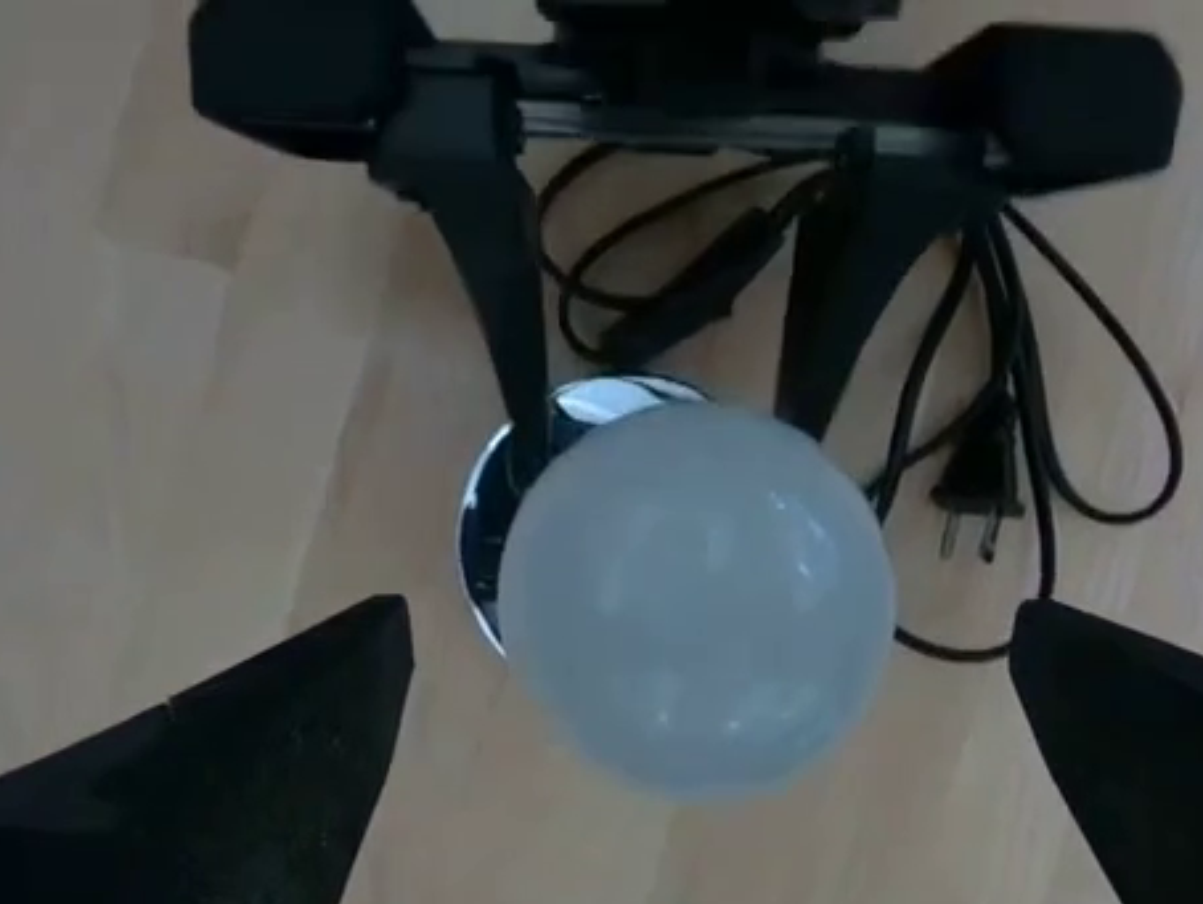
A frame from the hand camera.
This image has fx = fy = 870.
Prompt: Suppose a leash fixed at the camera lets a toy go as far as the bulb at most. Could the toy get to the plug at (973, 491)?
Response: no

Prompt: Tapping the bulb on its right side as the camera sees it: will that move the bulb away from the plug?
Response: yes

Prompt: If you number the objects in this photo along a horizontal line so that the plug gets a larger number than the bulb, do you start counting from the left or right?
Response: left

